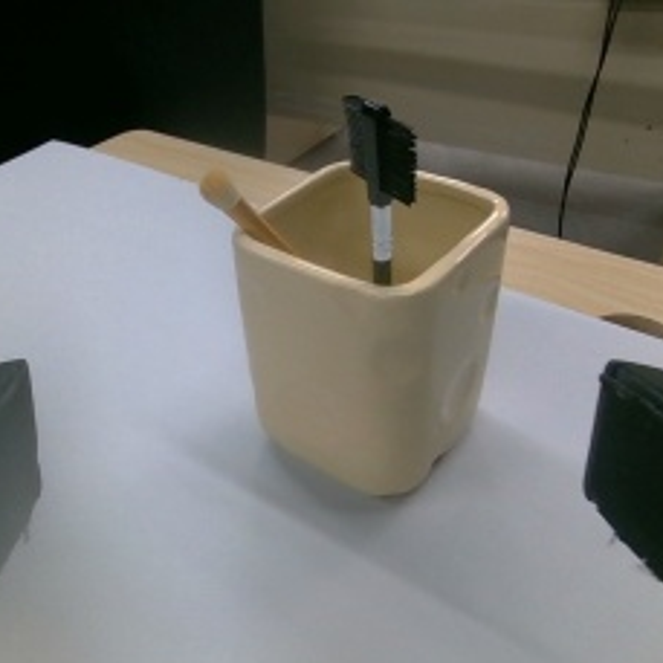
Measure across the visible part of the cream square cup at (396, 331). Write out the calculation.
Actual span ≈ 9.7 cm
Edges: (241, 313), (488, 342)
Span in the image = √((488 − 241)² + (342 − 313)²) = 249 px
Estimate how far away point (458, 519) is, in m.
0.254
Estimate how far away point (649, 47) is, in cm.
113.7
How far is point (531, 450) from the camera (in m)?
0.277
